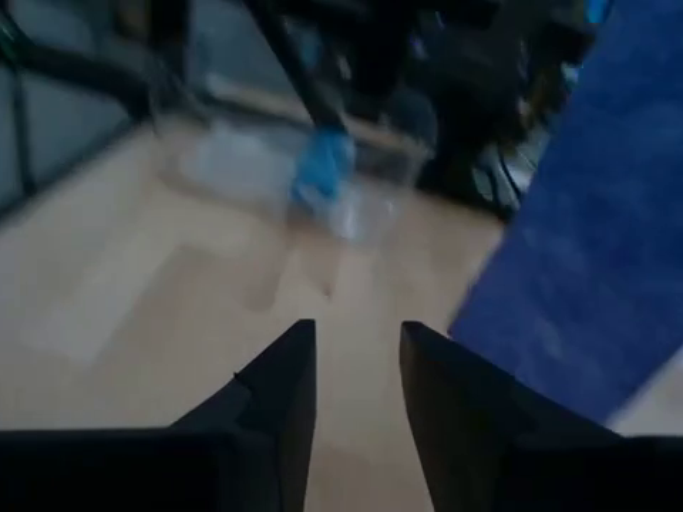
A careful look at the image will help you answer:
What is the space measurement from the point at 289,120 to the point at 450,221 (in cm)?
23.7

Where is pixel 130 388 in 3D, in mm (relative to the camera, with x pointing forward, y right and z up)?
(247, -116, -73)

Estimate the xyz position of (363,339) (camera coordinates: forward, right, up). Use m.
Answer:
(0.333, 0.015, -0.059)

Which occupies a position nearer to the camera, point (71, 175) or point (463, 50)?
point (71, 175)

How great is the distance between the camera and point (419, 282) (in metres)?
0.41

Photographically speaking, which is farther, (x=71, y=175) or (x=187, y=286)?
(x=71, y=175)

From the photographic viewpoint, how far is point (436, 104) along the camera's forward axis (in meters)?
0.54

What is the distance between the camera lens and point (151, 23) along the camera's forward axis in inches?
19.14

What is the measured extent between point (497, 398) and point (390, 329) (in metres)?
0.28

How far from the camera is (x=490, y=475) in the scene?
0.206 feet

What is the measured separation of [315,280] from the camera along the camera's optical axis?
0.37 metres

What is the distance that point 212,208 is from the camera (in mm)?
410

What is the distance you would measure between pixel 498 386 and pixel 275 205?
0.38 meters

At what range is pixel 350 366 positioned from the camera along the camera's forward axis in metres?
0.31

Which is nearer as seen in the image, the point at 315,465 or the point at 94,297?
the point at 315,465

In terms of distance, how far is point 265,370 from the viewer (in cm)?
7.5

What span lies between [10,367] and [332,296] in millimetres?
213

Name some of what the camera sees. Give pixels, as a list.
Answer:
- strip [629,243]
